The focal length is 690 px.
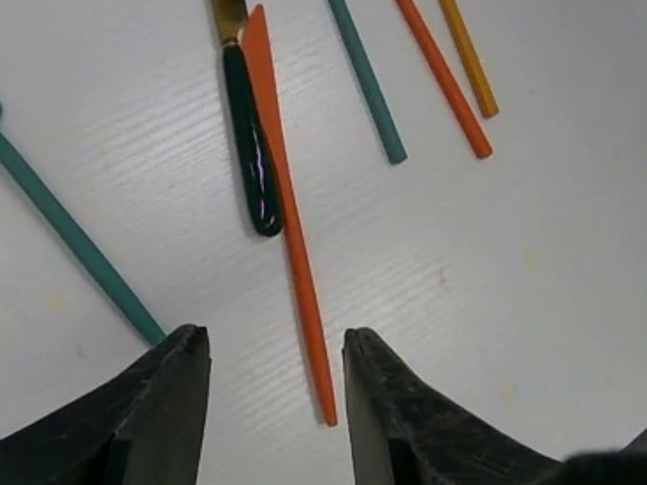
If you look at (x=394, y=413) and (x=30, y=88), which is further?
(x=30, y=88)

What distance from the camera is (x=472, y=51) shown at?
1.158ft

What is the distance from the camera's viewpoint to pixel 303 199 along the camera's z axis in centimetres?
30.8

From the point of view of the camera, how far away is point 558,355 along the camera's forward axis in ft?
1.182

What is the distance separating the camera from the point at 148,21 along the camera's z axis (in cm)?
28.7

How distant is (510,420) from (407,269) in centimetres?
9.5

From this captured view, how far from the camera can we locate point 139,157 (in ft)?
0.916

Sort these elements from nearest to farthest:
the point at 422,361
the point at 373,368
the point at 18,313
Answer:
the point at 373,368, the point at 18,313, the point at 422,361

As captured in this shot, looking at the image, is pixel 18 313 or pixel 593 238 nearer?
pixel 18 313

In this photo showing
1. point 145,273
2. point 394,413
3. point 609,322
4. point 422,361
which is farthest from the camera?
point 609,322

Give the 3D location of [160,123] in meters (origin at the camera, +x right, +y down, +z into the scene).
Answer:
(-0.067, -0.049, 0.284)

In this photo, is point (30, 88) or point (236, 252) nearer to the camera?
point (30, 88)

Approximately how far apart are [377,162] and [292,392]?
11.4 centimetres

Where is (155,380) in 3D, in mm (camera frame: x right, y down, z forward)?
(-27, 22, 107)

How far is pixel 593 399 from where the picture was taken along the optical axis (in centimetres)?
36.7

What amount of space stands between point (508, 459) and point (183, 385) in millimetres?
64

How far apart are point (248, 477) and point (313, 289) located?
8.4 centimetres

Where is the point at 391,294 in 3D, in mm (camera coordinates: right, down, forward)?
(31, 24, 322)

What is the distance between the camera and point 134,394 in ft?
0.331

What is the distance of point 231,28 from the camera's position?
0.301m

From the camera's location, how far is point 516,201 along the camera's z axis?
35.9 centimetres

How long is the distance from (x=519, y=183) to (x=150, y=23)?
0.199 metres

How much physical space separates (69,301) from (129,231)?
0.036m
